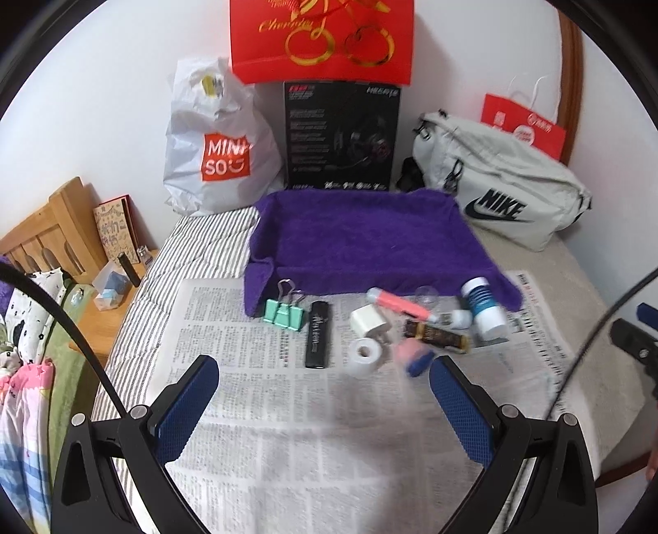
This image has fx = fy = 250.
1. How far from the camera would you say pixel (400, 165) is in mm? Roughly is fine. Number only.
541
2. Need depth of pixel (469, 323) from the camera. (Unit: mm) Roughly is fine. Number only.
264
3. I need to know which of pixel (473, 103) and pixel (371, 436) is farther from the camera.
pixel (473, 103)
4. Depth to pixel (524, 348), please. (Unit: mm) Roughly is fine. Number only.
239
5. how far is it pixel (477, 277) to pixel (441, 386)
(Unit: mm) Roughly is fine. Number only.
243
